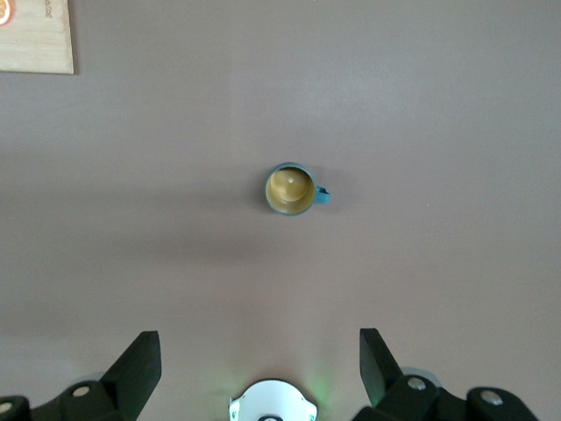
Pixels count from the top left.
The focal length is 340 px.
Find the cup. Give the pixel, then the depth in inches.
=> [290, 189], 24.6in
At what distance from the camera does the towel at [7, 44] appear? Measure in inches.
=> The camera can't see the towel from here.
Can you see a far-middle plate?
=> No.
